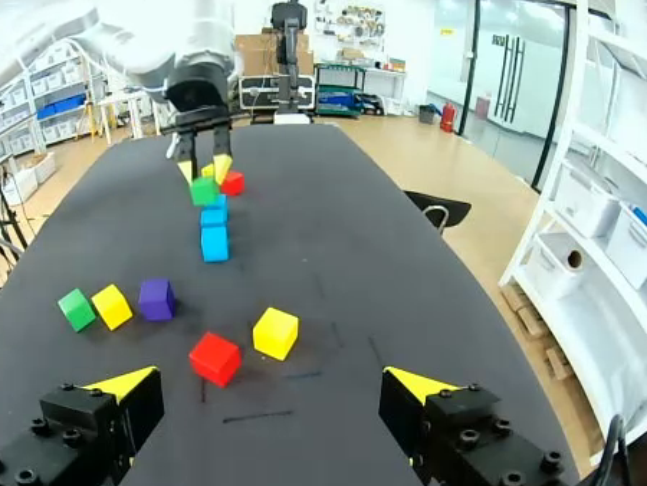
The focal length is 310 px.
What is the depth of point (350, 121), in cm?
366.3
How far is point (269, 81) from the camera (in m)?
3.31
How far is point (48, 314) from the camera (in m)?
0.29
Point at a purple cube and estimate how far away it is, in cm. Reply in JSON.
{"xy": [155, 296], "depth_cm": 28.2}
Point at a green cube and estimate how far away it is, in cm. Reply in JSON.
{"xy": [76, 308], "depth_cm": 26.7}
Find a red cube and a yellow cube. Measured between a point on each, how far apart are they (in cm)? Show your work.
Red cube: pixel (217, 355), depth ≈ 23.6 cm
Yellow cube: pixel (278, 327), depth ≈ 25.9 cm
Offset across the image ≈ 5.3 cm
Depth offset = 25.9 − 23.6 = 2.3 cm
Total distance = √(offset across the image² + depth offset²) = √(5.3² + 2.3²) = 5.8 cm
